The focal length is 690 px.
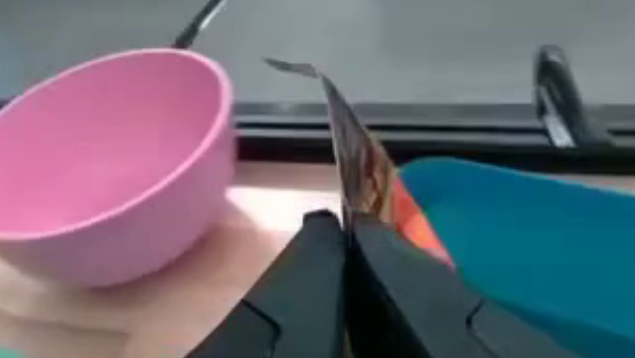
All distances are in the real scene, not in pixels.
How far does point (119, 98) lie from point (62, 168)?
5.3 cm

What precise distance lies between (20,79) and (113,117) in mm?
2327

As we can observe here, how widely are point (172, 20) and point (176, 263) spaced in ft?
7.729

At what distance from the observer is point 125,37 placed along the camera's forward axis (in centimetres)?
255.8

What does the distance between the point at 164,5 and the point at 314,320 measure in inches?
109.83

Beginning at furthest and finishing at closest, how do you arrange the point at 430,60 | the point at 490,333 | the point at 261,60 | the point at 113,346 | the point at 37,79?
the point at 37,79
the point at 261,60
the point at 430,60
the point at 113,346
the point at 490,333

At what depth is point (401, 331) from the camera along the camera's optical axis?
75 mm

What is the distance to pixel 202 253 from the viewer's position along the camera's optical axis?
36.9 cm

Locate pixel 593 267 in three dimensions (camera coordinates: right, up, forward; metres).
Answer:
(0.105, -0.034, 0.271)

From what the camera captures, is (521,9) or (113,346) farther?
(521,9)

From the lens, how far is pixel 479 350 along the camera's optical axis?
0.066 metres

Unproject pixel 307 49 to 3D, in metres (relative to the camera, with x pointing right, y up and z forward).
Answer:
(-0.033, 0.417, 2.209)

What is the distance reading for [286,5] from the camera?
8.108ft

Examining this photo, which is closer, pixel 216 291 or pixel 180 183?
pixel 180 183

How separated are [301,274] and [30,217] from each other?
33.1 centimetres

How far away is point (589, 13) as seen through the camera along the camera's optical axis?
2030mm

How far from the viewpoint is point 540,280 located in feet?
0.934

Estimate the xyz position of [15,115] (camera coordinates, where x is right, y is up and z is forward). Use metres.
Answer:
(-0.172, 0.036, 0.384)

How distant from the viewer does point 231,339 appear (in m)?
0.067

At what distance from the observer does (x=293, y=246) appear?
9.1 centimetres

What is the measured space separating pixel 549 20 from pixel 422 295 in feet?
7.010

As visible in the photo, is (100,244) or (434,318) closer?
(434,318)

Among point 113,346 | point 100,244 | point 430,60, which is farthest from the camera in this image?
point 430,60
